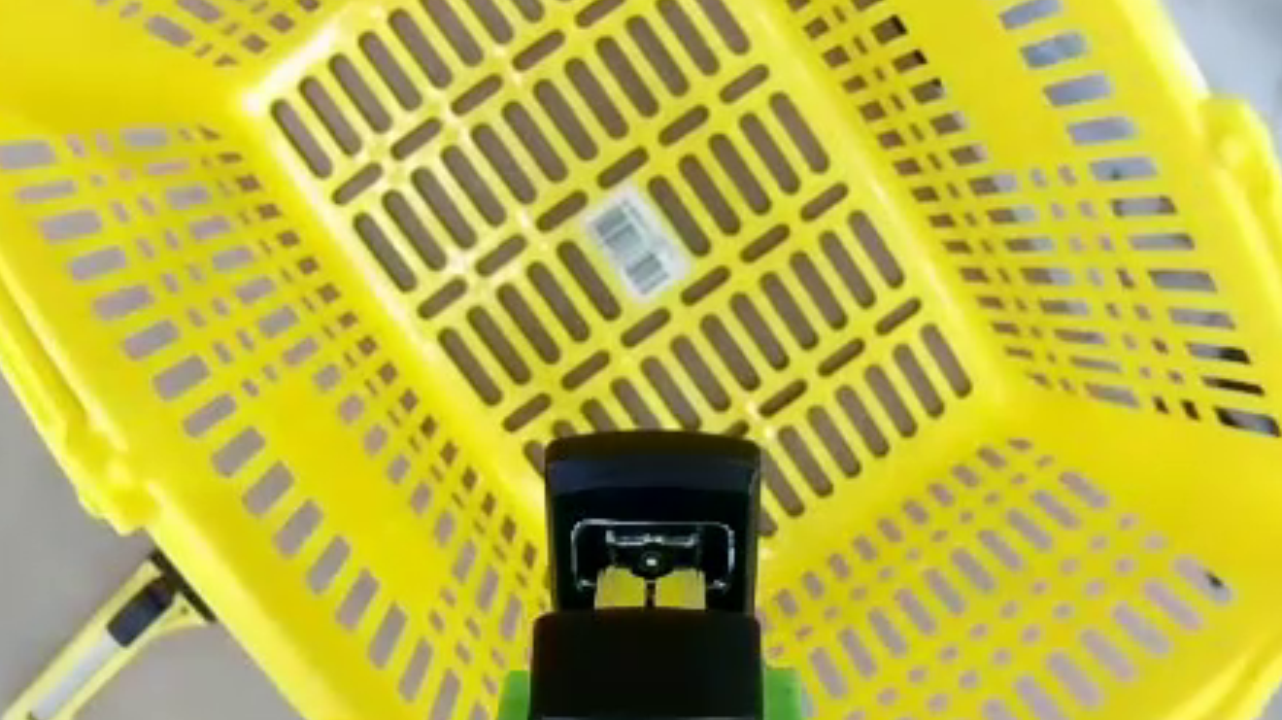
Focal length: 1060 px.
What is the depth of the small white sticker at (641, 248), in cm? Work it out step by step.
Real size ≈ 3.9 cm
Edges: (608, 201), (668, 287)
Size in the image = √((668 - 608)² + (287 - 201)²) = 105 px
Depth = focal length · real size / size in the image = 1060 · 3.9 / 105 = 39.4 cm
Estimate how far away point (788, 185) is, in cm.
39.0
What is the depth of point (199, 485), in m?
0.23
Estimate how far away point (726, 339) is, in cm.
39.9
